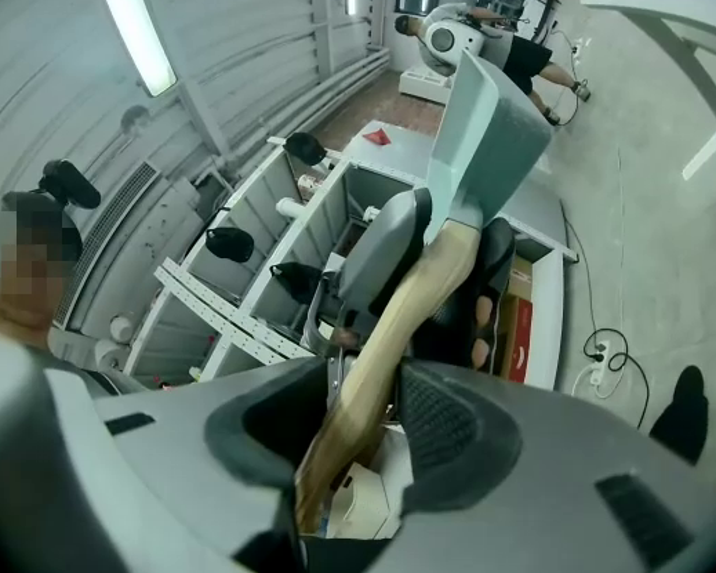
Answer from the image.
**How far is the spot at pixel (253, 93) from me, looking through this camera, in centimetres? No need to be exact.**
142 centimetres

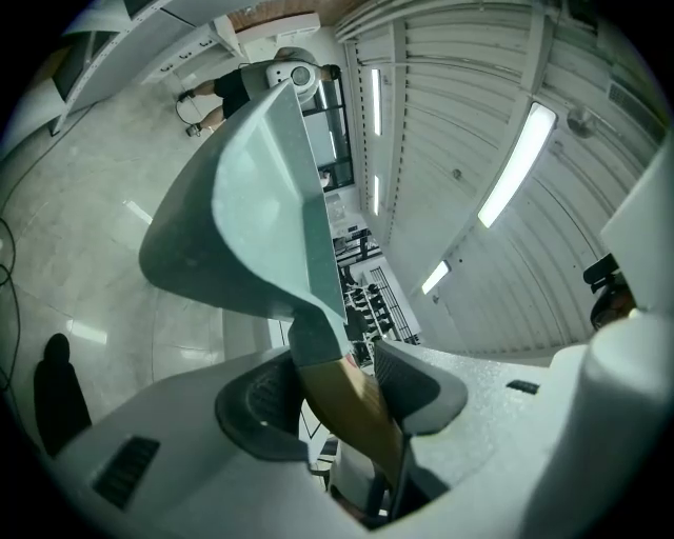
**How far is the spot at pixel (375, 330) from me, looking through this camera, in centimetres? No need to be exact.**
354 centimetres

